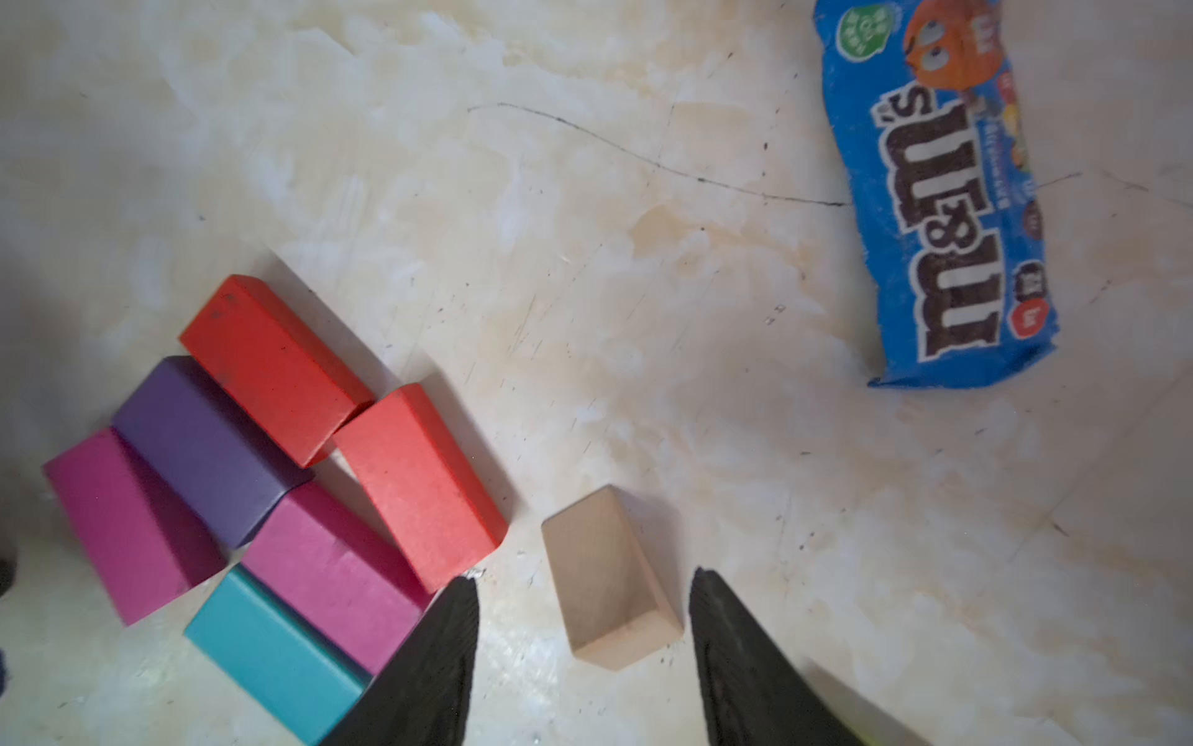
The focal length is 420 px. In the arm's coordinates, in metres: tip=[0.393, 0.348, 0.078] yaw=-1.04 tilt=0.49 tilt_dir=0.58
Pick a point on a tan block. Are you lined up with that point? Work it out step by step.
Tan block: pixel (609, 582)
Spot straight below the gripper: (587, 518)
Gap right in the image ≈ 0.007 m
Gap up in the image ≈ -0.014 m
Image right, in the arm's axes = (cos(yaw), sin(yaw)) = (cos(-1.04), sin(-1.04)) = (0.506, -0.862)
Image up, in the arm's axes = (-sin(yaw), cos(yaw)) = (0.862, 0.506)
Move = gap right × image right + gap up × image up = 0.007 × (0.506, -0.862) + (-0.014) × (0.862, 0.506) = (-0.009, -0.013) m
New position = tip + move = (0.393, 0.348) + (-0.009, -0.013) = (0.384, 0.335) m
Distance to move = √((-0.009)² + (-0.013)²) = 0.016 m
Lined up (within 0.02 m)? 0.016 < 0.02, so yes
